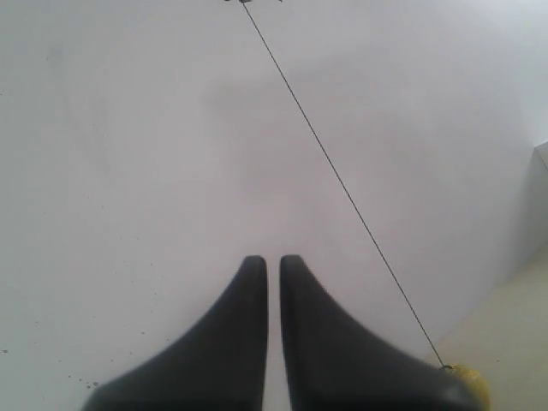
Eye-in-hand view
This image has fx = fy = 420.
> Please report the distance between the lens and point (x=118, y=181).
Approx. 632mm
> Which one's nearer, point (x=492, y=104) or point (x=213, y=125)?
Point (x=213, y=125)
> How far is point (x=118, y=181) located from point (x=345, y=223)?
Approx. 436mm
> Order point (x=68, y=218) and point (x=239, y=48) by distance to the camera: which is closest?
Point (x=68, y=218)
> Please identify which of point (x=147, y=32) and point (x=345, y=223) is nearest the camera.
Point (x=147, y=32)
